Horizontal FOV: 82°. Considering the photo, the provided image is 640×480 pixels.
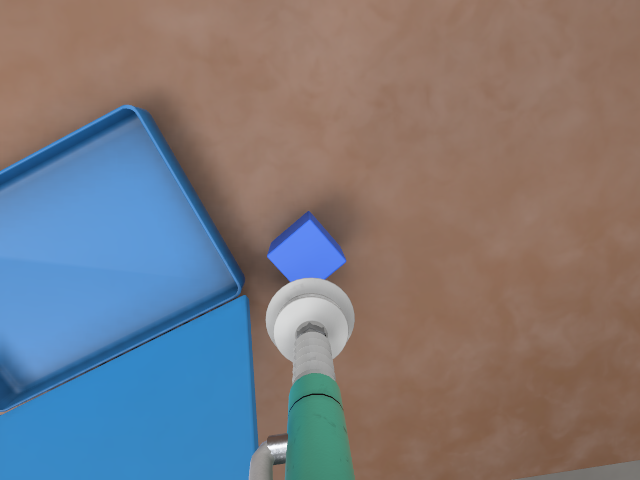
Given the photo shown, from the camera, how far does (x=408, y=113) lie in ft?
1.078

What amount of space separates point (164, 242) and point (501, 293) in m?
0.333

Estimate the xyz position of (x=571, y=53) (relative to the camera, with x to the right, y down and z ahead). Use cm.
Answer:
(22.1, -16.4, 32.5)

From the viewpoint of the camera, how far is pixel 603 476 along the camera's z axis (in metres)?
1.424

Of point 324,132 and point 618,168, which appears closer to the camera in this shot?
point 324,132

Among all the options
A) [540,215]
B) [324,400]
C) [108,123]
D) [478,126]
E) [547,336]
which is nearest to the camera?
[324,400]

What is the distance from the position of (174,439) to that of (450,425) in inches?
11.83

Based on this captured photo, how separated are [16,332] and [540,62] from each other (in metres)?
0.543

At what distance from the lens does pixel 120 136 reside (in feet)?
1.041

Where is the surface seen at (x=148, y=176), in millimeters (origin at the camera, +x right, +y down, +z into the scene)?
(-152, -56, 326)

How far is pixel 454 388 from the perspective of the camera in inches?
15.56

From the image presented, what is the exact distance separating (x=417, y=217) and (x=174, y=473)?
0.274m

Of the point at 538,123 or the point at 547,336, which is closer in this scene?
the point at 538,123

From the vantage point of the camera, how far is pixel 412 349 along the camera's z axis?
0.382 metres

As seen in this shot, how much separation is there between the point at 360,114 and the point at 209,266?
7.73 inches

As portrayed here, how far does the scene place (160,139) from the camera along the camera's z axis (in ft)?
1.004

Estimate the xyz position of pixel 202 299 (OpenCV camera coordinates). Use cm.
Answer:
(-11.3, 5.7, 35.4)

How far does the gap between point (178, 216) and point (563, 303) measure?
39.1 cm

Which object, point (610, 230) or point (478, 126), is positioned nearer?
point (478, 126)

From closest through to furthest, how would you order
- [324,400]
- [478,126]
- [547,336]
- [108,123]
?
1. [324,400]
2. [108,123]
3. [478,126]
4. [547,336]

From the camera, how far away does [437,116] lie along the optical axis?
33.1cm

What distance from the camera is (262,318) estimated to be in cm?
36.5

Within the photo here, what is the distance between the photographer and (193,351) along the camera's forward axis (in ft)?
0.970
